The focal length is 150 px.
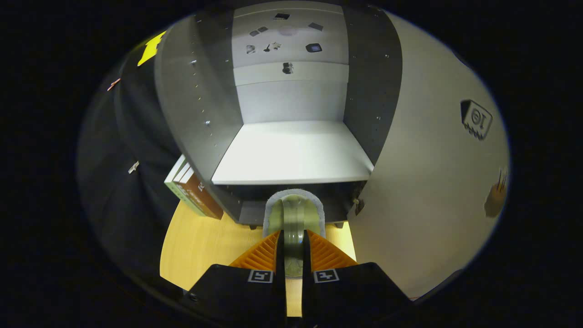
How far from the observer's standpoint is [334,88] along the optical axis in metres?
0.391

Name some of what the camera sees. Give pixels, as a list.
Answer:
- bare white shelf (291, 154)

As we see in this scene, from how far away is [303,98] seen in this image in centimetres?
42.4

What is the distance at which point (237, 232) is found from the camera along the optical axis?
466 millimetres

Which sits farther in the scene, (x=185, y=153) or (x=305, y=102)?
(x=305, y=102)

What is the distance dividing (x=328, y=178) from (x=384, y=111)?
7.50 inches

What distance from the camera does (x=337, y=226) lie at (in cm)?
46.4

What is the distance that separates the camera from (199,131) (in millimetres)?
234

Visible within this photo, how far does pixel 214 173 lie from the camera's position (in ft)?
0.988

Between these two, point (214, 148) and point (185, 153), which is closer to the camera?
point (185, 153)

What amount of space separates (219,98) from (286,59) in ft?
0.770

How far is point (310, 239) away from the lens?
0.416ft

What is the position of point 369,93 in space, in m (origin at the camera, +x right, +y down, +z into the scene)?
(0.167, -0.199, 0.264)

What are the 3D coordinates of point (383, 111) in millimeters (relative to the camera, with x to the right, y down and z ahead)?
(169, -127, 229)

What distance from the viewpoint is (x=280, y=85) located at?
0.387m

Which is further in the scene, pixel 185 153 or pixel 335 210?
pixel 335 210

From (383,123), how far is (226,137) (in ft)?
1.217

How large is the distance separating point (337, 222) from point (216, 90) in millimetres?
521
